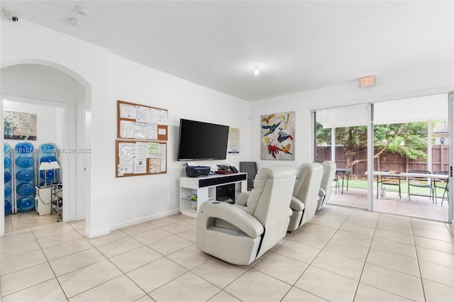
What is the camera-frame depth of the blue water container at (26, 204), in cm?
444.1
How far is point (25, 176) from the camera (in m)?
4.455
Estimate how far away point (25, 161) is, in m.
4.395
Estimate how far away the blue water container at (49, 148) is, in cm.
472.7
